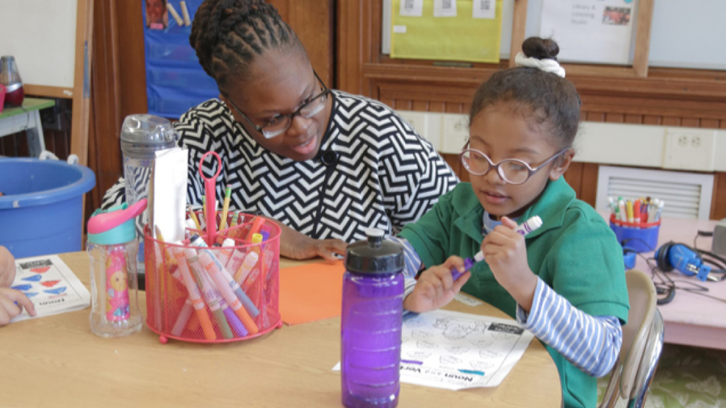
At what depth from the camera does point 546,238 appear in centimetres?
123

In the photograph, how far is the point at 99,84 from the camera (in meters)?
3.38

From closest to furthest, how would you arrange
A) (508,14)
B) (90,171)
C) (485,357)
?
(485,357) → (90,171) → (508,14)

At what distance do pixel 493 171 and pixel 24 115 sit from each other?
8.53 ft

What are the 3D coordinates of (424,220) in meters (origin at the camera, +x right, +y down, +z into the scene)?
(0.12, 0.03, 1.44)

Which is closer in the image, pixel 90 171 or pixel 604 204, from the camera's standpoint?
pixel 90 171

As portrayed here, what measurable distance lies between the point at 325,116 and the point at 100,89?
2.12m

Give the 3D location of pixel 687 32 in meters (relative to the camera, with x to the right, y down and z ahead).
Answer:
(1.18, -0.62, 2.64)

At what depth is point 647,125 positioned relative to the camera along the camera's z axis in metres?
2.74

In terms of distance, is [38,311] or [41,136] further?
[41,136]

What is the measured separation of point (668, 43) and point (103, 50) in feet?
7.89

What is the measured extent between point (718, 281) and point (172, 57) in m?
2.40

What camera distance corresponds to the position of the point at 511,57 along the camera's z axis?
280 centimetres

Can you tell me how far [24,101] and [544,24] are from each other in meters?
2.23

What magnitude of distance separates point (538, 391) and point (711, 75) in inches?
82.8

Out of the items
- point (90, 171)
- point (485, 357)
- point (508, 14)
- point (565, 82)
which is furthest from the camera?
point (508, 14)

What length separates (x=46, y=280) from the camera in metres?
1.31

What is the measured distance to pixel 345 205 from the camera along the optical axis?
1.65 m

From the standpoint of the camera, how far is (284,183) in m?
1.67

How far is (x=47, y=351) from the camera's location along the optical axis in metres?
1.04

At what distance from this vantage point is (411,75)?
2.91 meters

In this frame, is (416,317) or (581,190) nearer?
(416,317)

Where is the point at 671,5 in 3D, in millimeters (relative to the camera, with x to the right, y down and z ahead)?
(1114, -717, 2625)
